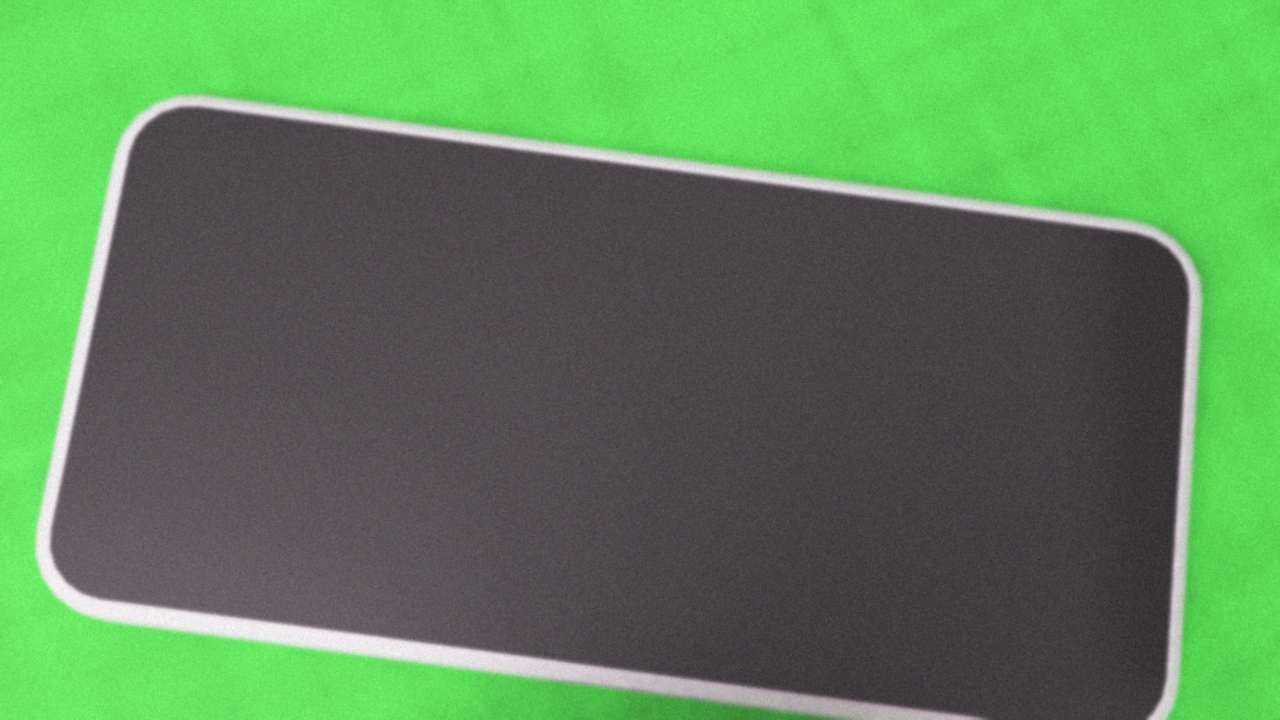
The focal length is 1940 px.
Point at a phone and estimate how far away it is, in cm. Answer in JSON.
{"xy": [628, 422], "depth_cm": 26.9}
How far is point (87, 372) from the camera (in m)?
0.27
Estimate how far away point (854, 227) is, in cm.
27.7
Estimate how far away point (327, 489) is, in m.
0.27
